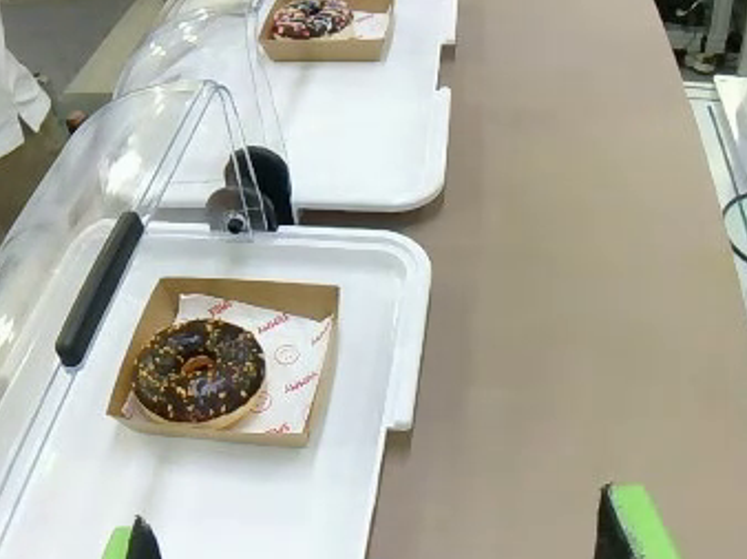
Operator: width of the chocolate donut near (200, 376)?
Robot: 9.0 centimeters.
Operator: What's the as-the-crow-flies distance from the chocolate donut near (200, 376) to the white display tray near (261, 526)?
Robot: 11.8 centimeters.
